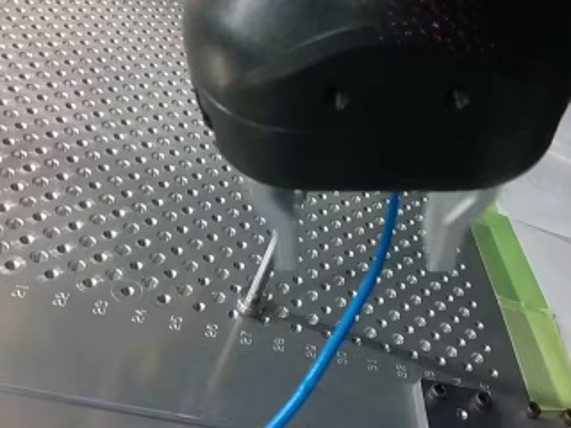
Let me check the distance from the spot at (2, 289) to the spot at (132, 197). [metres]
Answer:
about 0.104 m
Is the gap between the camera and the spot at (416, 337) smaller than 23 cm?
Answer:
no
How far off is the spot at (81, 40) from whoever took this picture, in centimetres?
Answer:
about 49.5 cm
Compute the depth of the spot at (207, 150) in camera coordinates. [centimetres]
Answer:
about 43.4 cm
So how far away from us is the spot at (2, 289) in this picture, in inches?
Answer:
about 11.3 in
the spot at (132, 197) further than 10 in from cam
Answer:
yes
